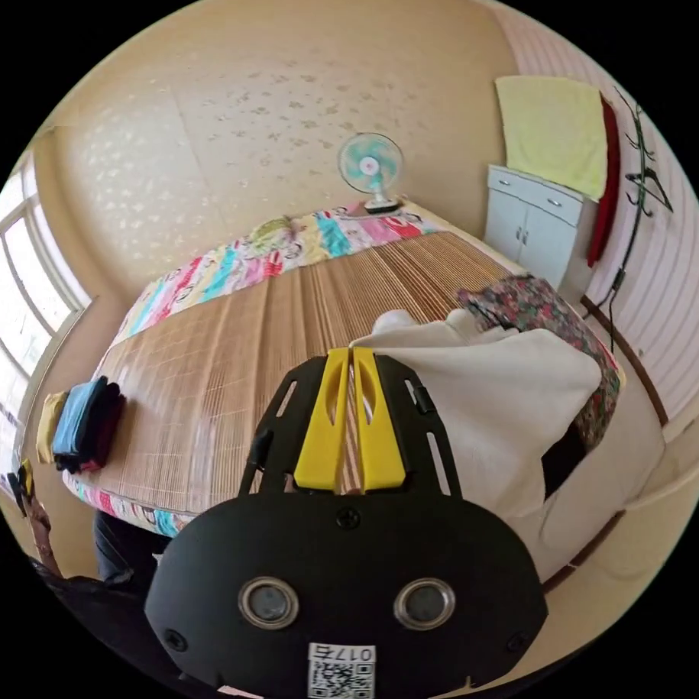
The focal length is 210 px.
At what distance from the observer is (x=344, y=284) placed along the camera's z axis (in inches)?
28.91

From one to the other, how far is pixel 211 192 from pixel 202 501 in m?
1.748

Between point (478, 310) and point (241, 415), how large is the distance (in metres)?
0.648

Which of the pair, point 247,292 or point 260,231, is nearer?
point 247,292

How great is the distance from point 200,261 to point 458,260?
167.1 centimetres

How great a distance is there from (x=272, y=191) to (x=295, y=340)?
50.47 inches

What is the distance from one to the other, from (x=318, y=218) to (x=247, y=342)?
107.3 centimetres

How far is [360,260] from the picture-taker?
2.696ft

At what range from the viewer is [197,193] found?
1.052 metres

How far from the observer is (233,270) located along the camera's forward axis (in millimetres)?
1060

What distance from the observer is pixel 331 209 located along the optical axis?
136.6 centimetres

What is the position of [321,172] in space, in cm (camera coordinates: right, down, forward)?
(-19.1, -121.2, 117.0)

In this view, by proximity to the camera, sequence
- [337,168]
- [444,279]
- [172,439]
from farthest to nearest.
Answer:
1. [337,168]
2. [444,279]
3. [172,439]

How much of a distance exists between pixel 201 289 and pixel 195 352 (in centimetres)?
55.2

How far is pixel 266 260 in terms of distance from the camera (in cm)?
103.5

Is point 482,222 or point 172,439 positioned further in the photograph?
point 482,222

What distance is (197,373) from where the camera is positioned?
1.968 ft

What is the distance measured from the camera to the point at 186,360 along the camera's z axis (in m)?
0.649

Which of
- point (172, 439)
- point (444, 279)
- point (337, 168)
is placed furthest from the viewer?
point (337, 168)

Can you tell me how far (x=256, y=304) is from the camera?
771mm

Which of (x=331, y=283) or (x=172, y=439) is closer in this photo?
(x=172, y=439)

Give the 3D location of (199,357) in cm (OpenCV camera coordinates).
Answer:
(-53.1, 2.5, 64.7)

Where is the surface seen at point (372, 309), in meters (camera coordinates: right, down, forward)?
(0.068, -0.118, 0.627)
